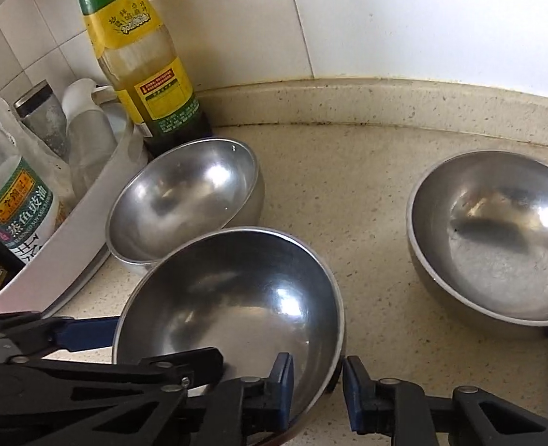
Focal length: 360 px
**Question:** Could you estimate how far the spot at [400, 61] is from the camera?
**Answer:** approximately 27.3 cm

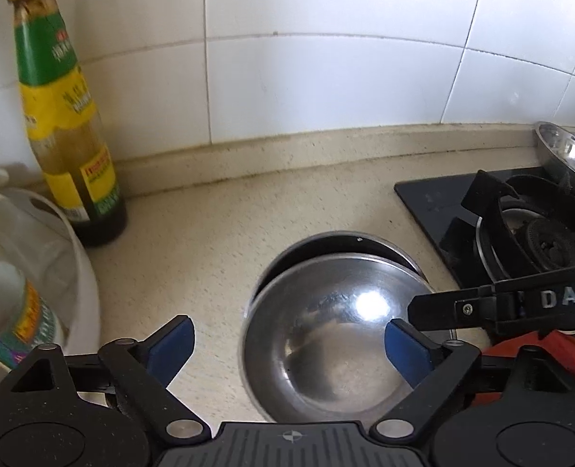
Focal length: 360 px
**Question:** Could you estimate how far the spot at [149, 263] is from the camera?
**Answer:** approximately 32.7 cm

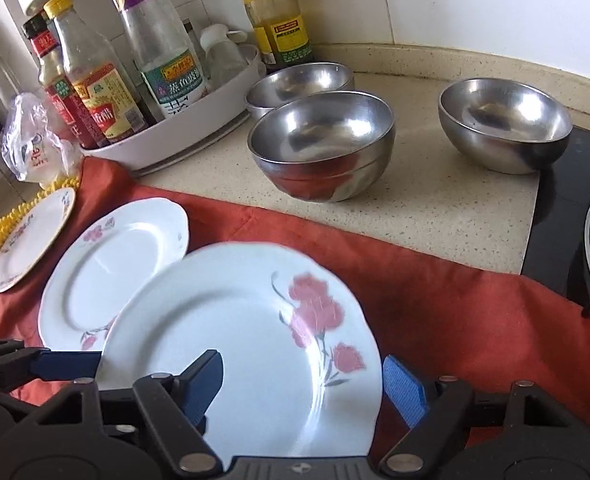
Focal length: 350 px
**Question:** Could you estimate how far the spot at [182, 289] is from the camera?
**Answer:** approximately 19.6 cm

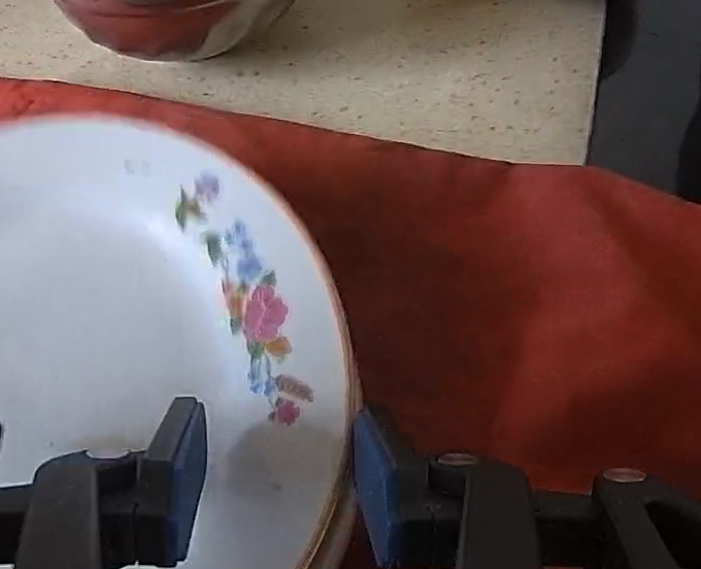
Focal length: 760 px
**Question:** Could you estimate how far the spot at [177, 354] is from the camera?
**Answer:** approximately 17.2 cm

